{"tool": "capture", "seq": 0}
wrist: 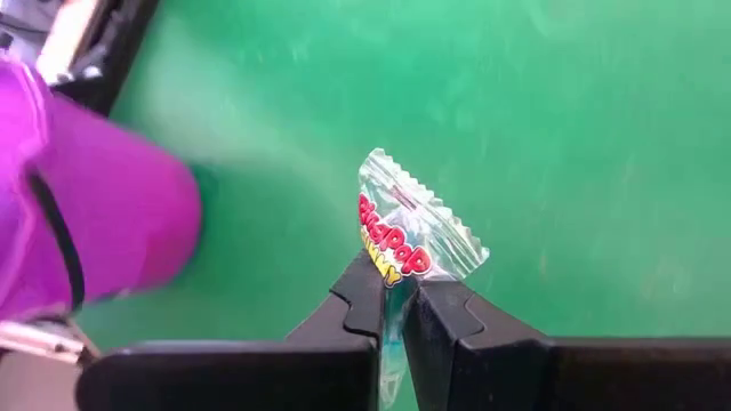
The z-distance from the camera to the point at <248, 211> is 30 cm.
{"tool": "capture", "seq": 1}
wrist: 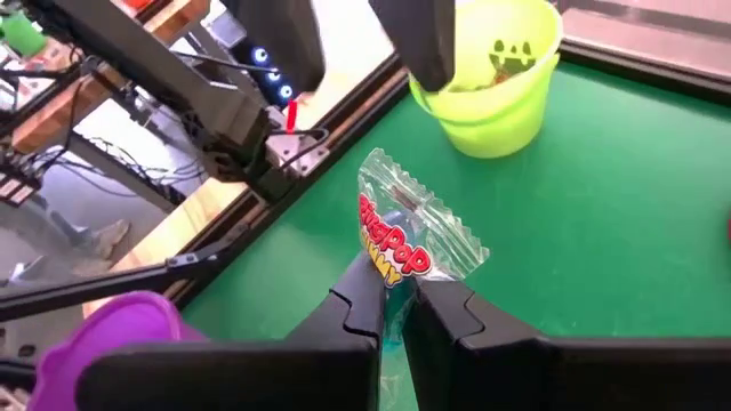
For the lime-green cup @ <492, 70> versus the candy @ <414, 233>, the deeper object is the lime-green cup.
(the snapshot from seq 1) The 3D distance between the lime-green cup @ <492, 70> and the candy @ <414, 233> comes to 42 cm.
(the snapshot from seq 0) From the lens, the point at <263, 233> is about 29 cm away.
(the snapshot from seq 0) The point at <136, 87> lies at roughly 39 cm from the camera.
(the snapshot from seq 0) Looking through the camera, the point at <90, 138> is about 21 cm away.
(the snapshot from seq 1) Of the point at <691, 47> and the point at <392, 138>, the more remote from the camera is the point at <691, 47>.
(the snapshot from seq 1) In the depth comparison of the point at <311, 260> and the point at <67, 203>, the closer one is the point at <311, 260>.
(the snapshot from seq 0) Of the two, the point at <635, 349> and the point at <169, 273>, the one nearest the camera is the point at <635, 349>.
